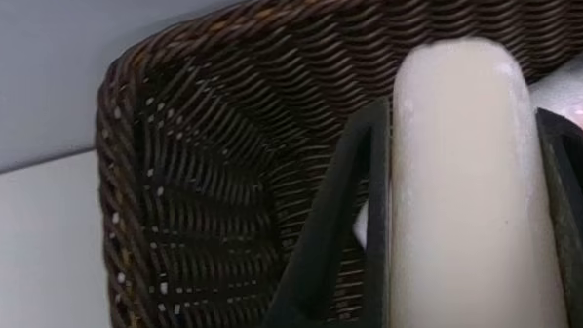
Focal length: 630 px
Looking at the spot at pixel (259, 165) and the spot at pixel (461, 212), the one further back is the spot at pixel (259, 165).
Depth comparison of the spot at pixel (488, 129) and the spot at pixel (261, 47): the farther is the spot at pixel (261, 47).
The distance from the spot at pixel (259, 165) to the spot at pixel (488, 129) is 0.243 m.
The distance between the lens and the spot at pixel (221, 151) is 0.315 m.
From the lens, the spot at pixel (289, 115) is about 0.320 m away.
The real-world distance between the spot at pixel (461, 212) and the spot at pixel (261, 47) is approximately 0.192 m.
